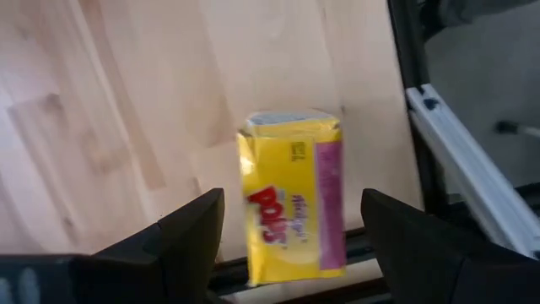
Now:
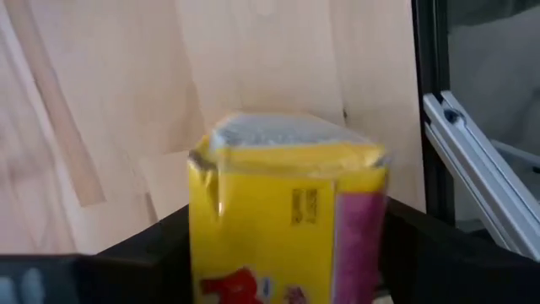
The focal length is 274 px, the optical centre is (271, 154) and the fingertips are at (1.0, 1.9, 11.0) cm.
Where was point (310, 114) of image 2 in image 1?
[311, 109]
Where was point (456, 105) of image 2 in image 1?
[435, 95]
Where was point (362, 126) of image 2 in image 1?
[357, 118]
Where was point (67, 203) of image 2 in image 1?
[139, 189]
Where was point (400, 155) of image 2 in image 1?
[392, 141]
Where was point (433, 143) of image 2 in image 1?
[419, 130]
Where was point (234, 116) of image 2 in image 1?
[258, 112]
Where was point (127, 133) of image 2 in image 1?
[179, 134]
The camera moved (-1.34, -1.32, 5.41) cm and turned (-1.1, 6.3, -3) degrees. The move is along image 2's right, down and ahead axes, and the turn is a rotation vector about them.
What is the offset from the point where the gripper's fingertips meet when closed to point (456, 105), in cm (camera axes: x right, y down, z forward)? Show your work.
In image 1: (435, 95)
Lens distortion: small
Corrected for the turn = (435, 95) rotated by (1.1, -6.3, 3) degrees = (400, 100)
Disparity in x = 400 - 456 = -56 px
Pixels from centre = 400 - 271 = 129 px
Depth = (focal length * move right - pixels from centre * move ahead) / disparity = (274 * (-1.34) - 129 * 5.41) / (-56) = (-367.16 - 697.89) / (-56) = -1065.05 / (-56) = 19.0 cm
Right of the camera = (x - centre x) * depth / focal length = (456 - 271) * 19.0 / 274 = 12.8 cm
Down from the camera = (y - centre y) * depth / focal length = (105 - 154) * 19.0 / 274 = -3.4 cm
Offset = (right, down, depth) - fingertips = (12.8, -3.4, 19.0) - (1.0, 1.9, 11.0) = (11.8, -5.3, 8.0) cm
Between the fingers? no
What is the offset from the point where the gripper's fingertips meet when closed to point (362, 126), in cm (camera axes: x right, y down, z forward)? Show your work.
In image 1: (357, 118)
Lens distortion: small
Corrected for the turn = (357, 118) rotated by (1.1, -6.3, 3) degrees = (327, 117)
Disparity in x = 327 - 362 = -35 px
Pixels from centre = 327 - 271 = 56 px
Depth = (focal length * move right - pixels from centre * move ahead) / disparity = (274 * (-1.34) - 56 * 5.41) / (-35) = (-367.16 - 302.96) / (-35) = -670.12 / (-35) = 19.1 cm
Right of the camera = (x - centre x) * depth / focal length = (362 - 271) * 19.1 / 274 = 6.3 cm
Down from the camera = (y - centre y) * depth / focal length = (126 - 154) * 19.1 / 274 = -2.0 cm
Offset = (right, down, depth) - fingertips = (6.3, -2.0, 19.1) - (1.0, 1.9, 11.0) = (5.3, -3.9, 8.1) cm
Between the fingers? no
